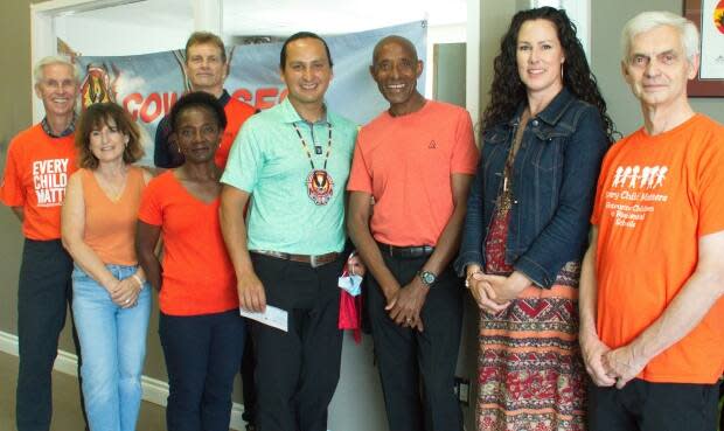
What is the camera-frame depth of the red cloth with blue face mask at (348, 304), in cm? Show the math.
Opposite edges: (355, 274), (355, 341)
Real size across the view: about 23.8 cm
Apparent size = 341 - 274 = 67 px
Focal length: about 680 px
Distance from the camera = focal length * real size / apparent size = 680 * 23.8 / 67 = 241.6 cm
